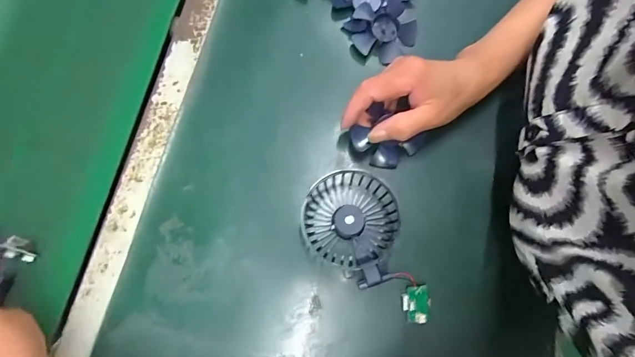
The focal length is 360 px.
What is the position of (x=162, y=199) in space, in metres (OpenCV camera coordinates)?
(-0.151, 0.021, 0.355)

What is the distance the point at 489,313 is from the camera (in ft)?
1.06

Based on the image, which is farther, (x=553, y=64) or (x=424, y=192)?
(x=424, y=192)

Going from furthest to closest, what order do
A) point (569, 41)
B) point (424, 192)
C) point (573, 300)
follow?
point (424, 192), point (569, 41), point (573, 300)

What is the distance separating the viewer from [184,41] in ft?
1.31

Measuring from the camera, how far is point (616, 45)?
0.23 metres

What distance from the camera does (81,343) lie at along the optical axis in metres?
0.32

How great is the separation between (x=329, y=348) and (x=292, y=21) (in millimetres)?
353

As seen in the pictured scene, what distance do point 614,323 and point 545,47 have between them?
206 millimetres

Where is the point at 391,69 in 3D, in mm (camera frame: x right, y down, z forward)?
(66, -97, 325)

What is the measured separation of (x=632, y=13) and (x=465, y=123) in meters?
0.15

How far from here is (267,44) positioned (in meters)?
0.42

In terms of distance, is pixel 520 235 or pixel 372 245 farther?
pixel 372 245

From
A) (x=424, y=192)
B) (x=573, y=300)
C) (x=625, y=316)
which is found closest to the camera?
(x=625, y=316)

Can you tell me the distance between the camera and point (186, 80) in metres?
0.39

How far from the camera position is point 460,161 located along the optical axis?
1.198 ft

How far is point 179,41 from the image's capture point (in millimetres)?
398

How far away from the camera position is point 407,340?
0.32m

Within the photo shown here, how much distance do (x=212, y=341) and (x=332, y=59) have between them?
0.34 metres

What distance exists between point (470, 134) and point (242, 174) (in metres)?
0.24

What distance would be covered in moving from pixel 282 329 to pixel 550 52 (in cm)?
31.8

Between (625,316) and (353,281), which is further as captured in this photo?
(353,281)

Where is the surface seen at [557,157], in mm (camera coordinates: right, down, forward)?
(168, -15, 256)
